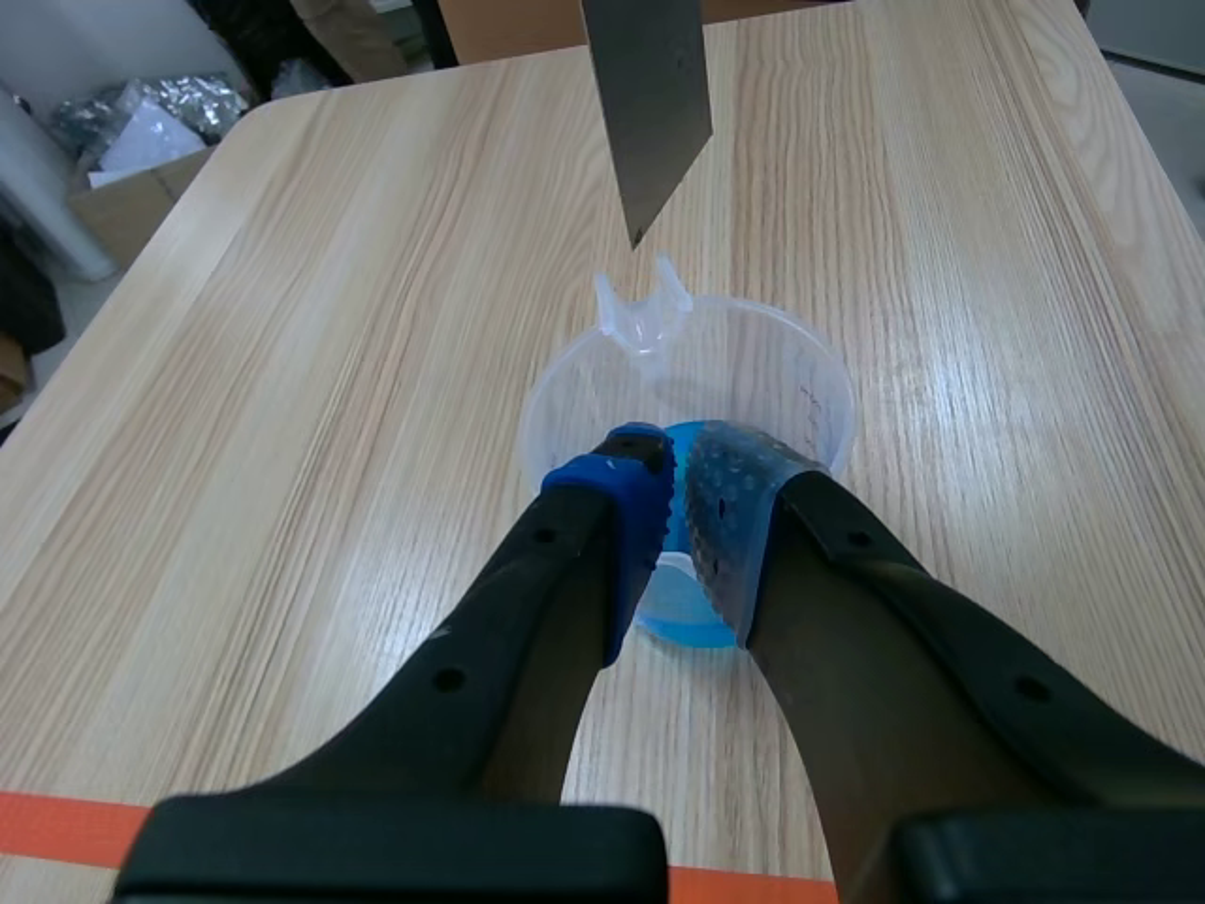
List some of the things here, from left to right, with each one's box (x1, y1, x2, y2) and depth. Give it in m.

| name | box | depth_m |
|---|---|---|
| cardboard box | [0, 333, 28, 412] | 1.781 |
| clear plastic bag | [51, 73, 249, 158] | 2.052 |
| cardboard box | [68, 149, 213, 267] | 1.950 |
| clear plastic bag | [271, 58, 331, 100] | 2.123 |
| clear plastic bowl | [520, 258, 855, 646] | 0.247 |
| metal blade | [582, 0, 712, 249] | 0.194 |
| metal blade | [685, 422, 825, 646] | 0.113 |

